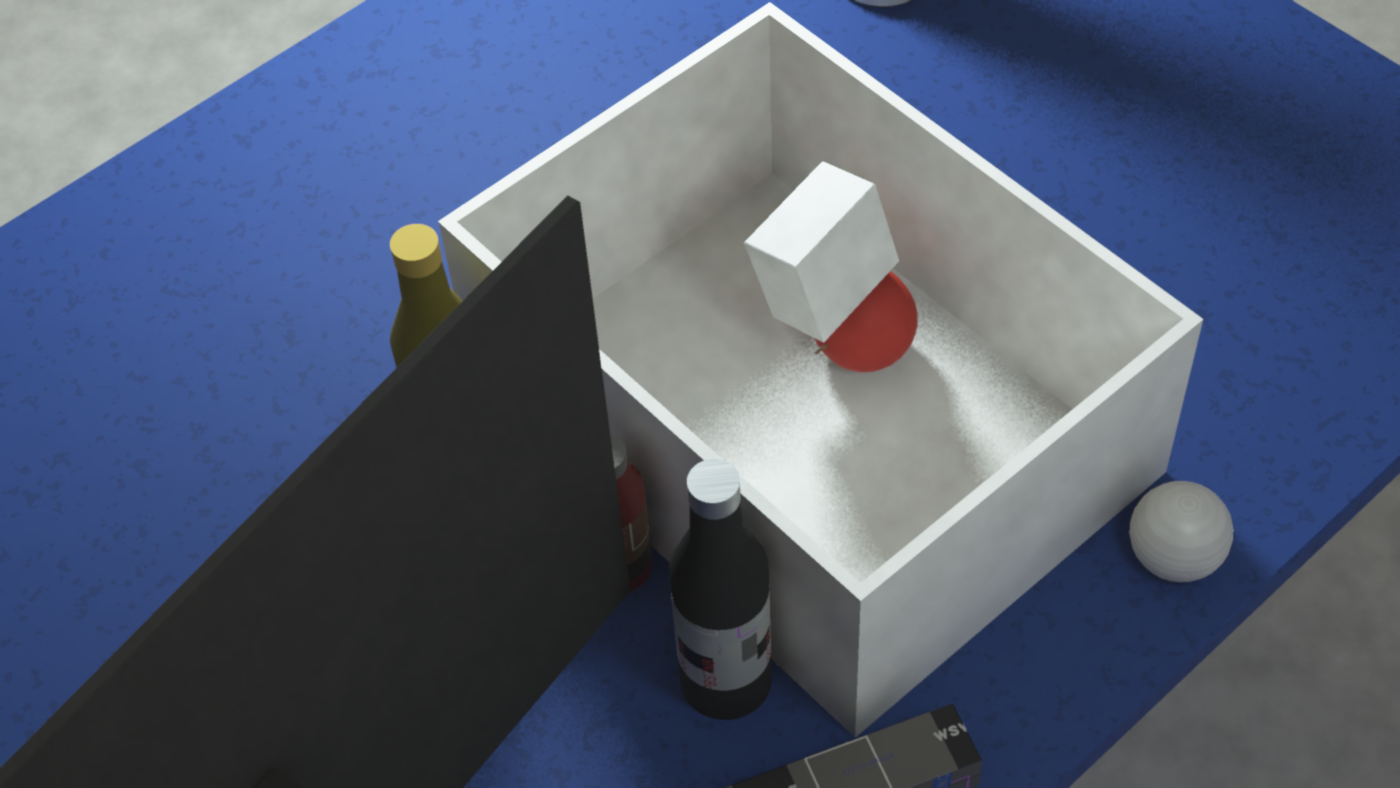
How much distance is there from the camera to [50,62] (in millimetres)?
2641

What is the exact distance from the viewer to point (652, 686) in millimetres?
1377

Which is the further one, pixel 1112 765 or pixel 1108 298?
pixel 1112 765

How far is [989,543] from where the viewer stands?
130.3 centimetres

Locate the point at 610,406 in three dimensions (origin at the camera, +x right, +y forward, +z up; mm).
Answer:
(-57, 1347, -8)

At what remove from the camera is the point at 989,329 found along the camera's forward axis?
1.517 metres

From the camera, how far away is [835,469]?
4.820 ft

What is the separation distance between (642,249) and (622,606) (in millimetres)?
298

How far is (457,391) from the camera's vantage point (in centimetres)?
102.2

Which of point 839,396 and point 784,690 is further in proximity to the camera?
point 839,396

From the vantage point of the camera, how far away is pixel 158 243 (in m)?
1.623

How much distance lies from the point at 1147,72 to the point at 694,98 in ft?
1.347

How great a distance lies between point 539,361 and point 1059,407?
1.751ft

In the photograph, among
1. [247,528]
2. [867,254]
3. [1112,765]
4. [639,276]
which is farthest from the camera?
[1112,765]

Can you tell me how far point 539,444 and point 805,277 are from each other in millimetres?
328

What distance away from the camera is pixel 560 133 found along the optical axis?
1.675 meters

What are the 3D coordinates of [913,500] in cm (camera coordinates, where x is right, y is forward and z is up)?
(14.7, 145.1, -7.3)
